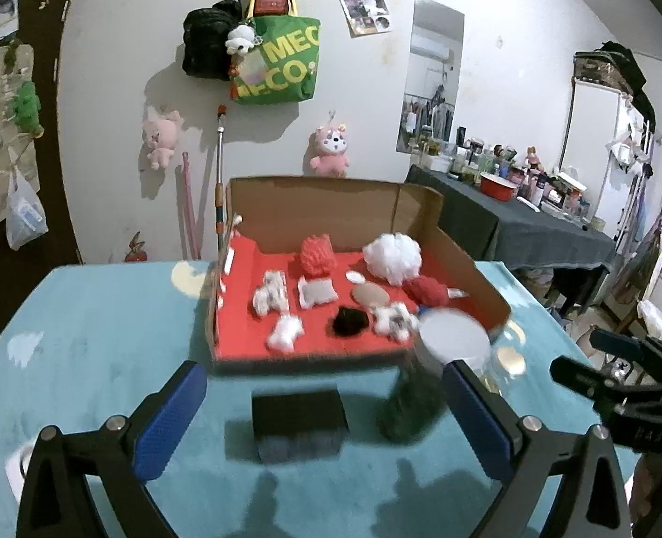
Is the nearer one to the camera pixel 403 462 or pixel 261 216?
pixel 403 462

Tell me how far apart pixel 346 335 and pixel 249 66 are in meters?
1.002

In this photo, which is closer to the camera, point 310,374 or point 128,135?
point 310,374

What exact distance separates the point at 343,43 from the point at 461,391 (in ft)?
4.451

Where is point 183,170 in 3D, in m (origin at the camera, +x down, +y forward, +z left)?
(-0.460, 1.131, 0.672)

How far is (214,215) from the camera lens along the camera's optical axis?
4.225 feet

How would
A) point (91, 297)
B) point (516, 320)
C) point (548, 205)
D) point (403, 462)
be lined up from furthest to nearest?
point (548, 205) > point (516, 320) > point (91, 297) > point (403, 462)

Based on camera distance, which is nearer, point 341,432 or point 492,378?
point 341,432

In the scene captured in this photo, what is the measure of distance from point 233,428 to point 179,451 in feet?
0.188

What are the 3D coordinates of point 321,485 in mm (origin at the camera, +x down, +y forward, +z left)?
(179, 187, 7)

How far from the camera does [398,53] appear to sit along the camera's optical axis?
1020 mm

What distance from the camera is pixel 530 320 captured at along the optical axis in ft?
1.339

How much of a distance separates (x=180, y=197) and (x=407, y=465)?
1368mm

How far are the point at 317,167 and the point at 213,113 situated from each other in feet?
1.738

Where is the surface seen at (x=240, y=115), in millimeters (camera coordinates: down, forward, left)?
(-669, 1069, 386)

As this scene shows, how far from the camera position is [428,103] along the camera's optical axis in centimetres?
117.3

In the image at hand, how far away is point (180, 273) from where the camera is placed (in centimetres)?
42.0

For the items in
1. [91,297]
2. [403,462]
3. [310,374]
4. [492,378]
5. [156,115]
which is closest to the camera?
[403,462]

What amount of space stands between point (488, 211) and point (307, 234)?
671mm

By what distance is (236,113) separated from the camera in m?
1.058

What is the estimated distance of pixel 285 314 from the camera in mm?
361

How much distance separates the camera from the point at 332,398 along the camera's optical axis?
0.198 metres

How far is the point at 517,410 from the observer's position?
0.256 meters
